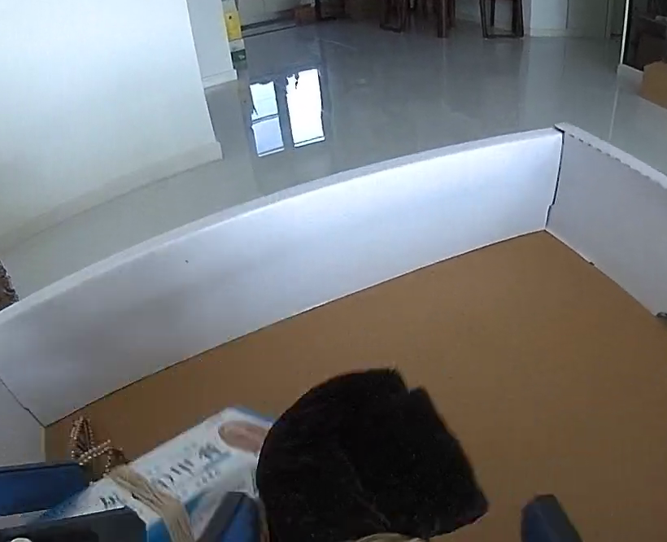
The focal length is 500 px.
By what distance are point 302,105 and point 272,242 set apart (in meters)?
2.307

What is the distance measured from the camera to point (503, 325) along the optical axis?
30.9cm

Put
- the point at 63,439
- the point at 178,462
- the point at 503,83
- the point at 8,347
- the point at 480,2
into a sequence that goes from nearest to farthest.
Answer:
1. the point at 178,462
2. the point at 8,347
3. the point at 63,439
4. the point at 503,83
5. the point at 480,2

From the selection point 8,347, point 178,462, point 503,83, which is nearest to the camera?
point 178,462

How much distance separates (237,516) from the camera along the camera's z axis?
102 mm

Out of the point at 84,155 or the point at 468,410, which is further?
the point at 84,155

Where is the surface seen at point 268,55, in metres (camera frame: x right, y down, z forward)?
(-0.522, -1.684, 3.619)

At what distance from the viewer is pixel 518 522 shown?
20.4 centimetres

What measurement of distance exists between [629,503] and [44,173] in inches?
75.09

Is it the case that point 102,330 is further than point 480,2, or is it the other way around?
point 480,2

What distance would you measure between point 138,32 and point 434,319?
65.67 inches

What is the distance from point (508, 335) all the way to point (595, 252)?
0.366ft

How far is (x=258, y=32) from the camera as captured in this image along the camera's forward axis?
4538 mm

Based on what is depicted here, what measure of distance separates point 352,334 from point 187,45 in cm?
166.5

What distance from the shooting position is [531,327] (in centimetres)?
30.4

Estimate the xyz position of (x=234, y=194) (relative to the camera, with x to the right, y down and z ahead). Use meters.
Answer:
(-0.338, -0.268, 1.690)

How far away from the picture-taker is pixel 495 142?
32.9 centimetres

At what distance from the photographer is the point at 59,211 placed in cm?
169.0

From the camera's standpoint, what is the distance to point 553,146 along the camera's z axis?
13.44 inches

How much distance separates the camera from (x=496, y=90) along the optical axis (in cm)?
245.9

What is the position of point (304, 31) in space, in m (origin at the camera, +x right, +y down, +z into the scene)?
(-0.313, -2.264, 4.317)

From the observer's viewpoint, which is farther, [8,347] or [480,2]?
[480,2]

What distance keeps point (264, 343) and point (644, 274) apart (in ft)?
0.867
